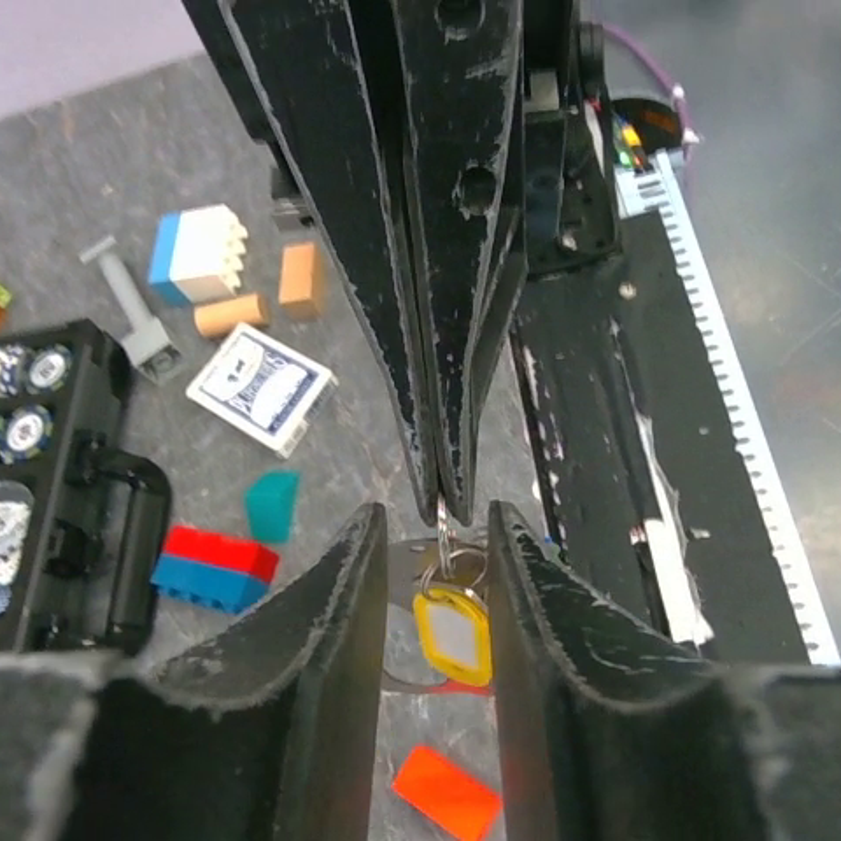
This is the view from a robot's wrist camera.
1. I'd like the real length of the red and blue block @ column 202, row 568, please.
71 millimetres.
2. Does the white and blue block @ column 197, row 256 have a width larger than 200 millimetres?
No.
